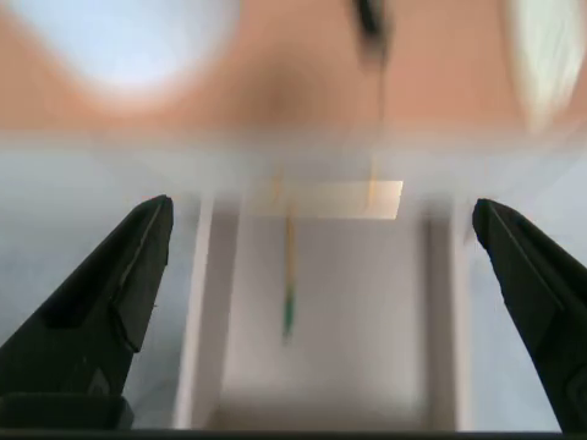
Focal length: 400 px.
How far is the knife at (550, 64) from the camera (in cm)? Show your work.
Physical span: about 4.8 cm
Opposite edges: (513, 64), (582, 64)
Span in the image = 582 - 513 = 69 px
Depth = focal length * physical span / span in the image = 400 * 4.8 / 69 = 27.8 cm
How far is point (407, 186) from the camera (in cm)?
33.8
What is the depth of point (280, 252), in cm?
66.4
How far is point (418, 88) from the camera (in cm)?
28.2
